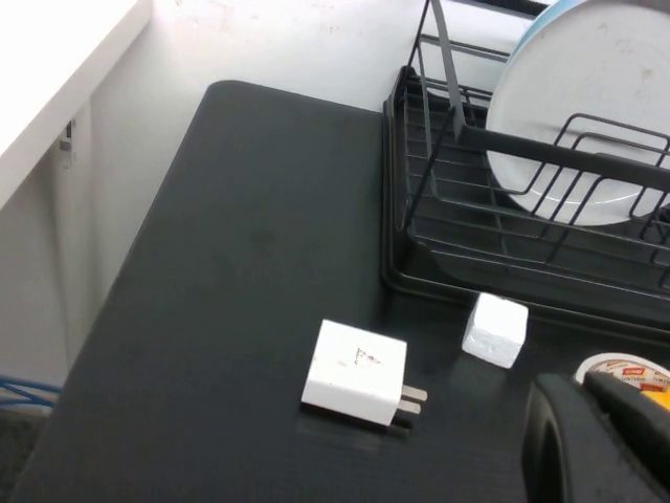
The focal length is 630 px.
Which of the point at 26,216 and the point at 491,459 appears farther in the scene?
the point at 26,216

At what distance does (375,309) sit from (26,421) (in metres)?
0.853

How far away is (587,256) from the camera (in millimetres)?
511

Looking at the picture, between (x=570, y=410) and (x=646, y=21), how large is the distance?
45.0 cm

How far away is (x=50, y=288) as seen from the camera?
831 millimetres

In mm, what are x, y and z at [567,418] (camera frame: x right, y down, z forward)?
(34, 23, 92)

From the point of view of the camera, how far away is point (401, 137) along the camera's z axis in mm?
597

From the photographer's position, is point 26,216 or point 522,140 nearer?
point 522,140

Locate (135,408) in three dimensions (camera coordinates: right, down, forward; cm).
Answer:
(-10.6, 8.0, 34.5)

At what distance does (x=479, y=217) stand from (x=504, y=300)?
10.5 centimetres

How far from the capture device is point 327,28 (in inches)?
25.26

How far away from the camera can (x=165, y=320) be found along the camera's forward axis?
39.7 cm

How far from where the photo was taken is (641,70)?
47.6 cm

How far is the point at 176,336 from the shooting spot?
0.389 meters

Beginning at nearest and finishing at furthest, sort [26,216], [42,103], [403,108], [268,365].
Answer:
[268,365], [42,103], [403,108], [26,216]

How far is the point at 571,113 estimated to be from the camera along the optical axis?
1.626 feet

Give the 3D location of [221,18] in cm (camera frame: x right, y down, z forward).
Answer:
(-11.0, -24.4, 64.1)

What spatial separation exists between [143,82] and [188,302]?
36.7 cm

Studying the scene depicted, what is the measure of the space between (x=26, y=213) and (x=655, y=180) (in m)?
0.668

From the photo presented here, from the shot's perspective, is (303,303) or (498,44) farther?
(498,44)

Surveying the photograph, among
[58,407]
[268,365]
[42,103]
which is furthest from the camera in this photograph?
[42,103]

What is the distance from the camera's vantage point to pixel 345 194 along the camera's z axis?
1.803ft

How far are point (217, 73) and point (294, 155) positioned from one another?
16.5cm
